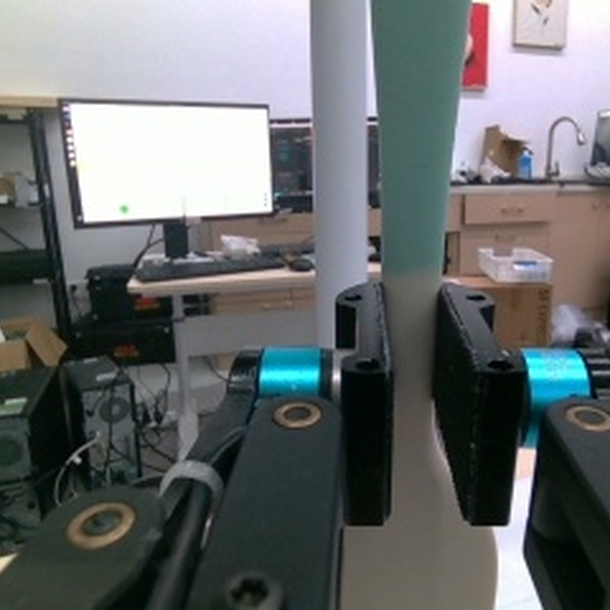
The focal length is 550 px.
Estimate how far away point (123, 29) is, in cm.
267.2
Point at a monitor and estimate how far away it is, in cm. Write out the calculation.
Position in the image: (166, 158)
Edge pixels: (69, 177), (270, 177)
Span in the image = 270 − 69 = 201 px
True span ≈ 59.9 cm
Depth = focal length × true span / span in the image = 550 × 59.9 / 201 = 163.9 cm
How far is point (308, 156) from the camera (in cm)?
192.0
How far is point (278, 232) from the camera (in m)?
2.54
